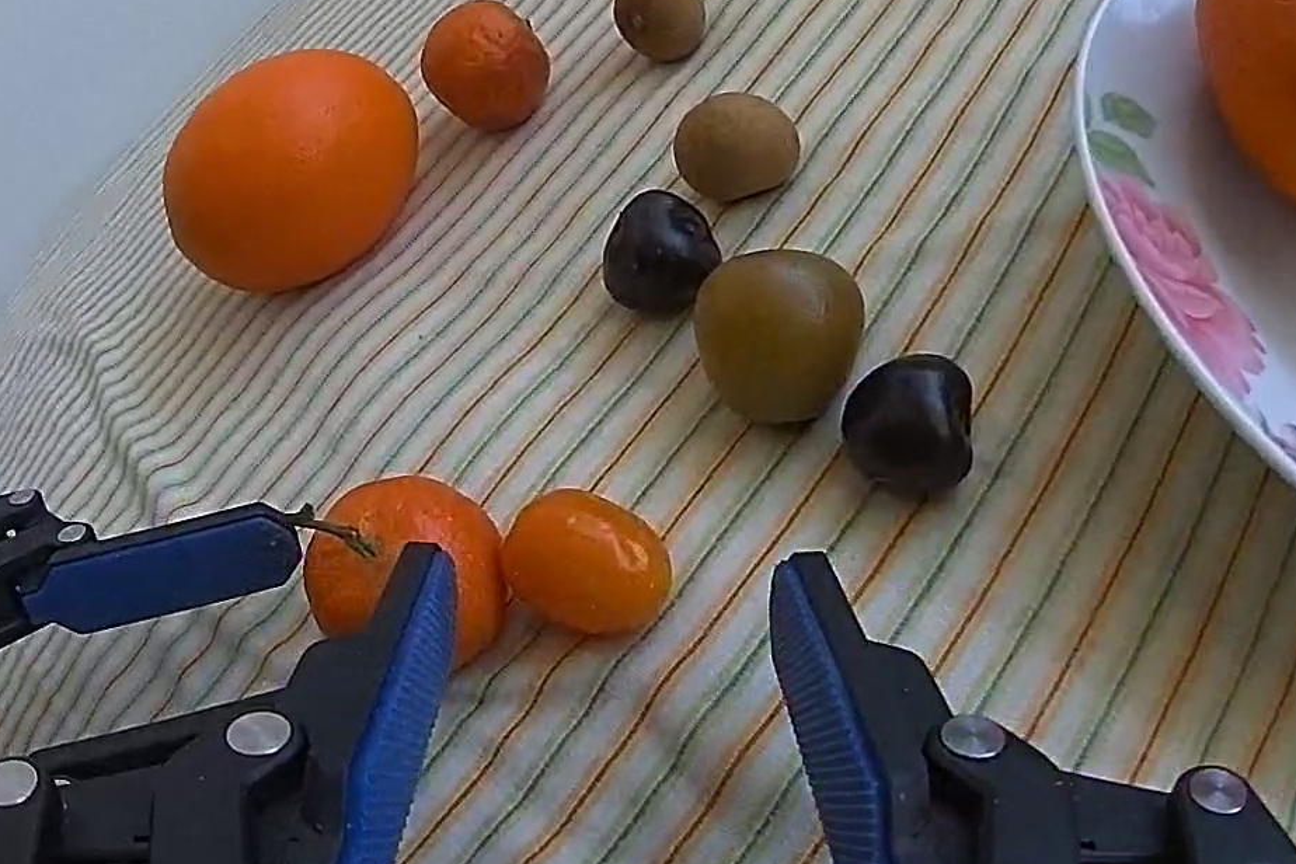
the white flowered plate located at [1202, 321] depth from viewpoint: 10.9 centimetres
object width the small kumquat located at [584, 561]: 2.9 centimetres
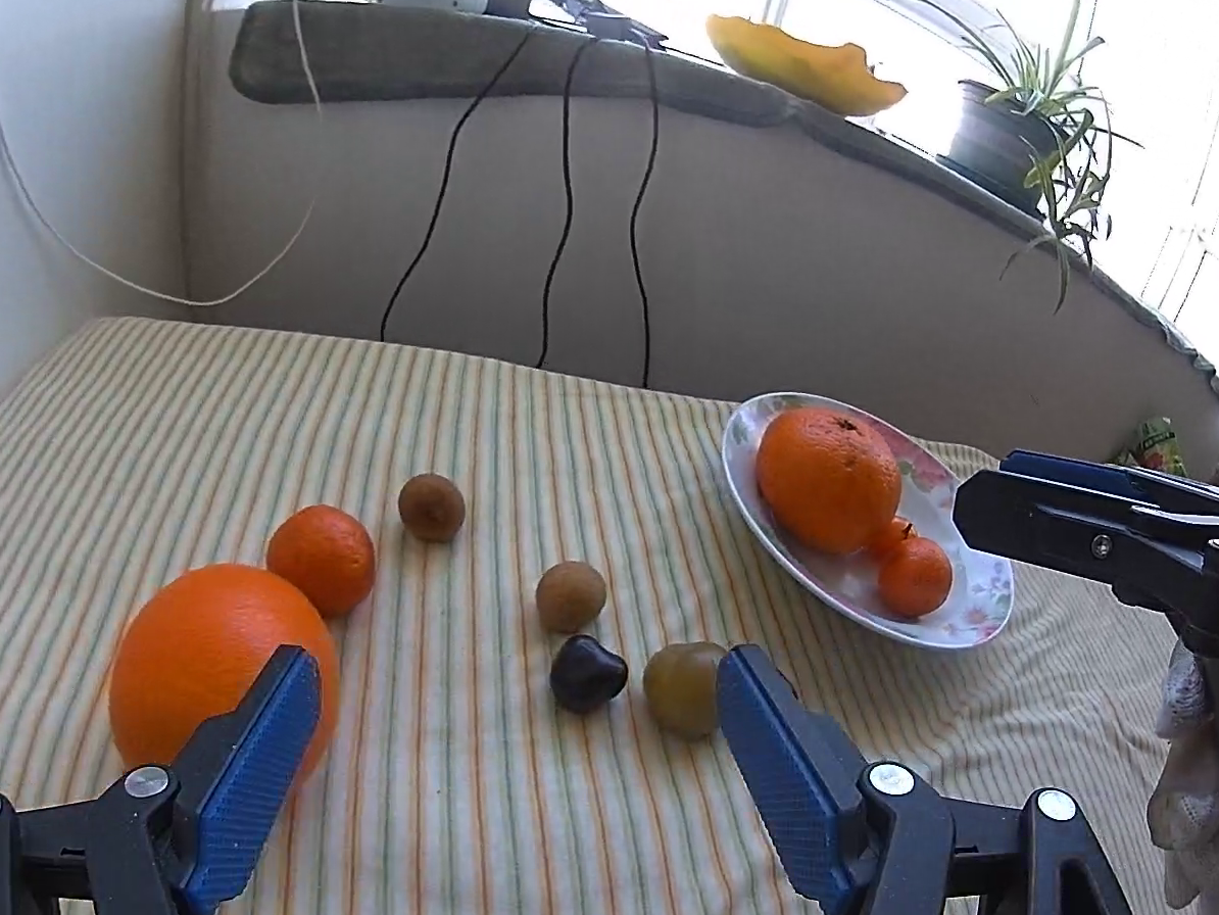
the green fruit located at [685, 689] depth from viewpoint: 19.4 centimetres
object width the dark cherry located at [588, 674]: 2.5 centimetres
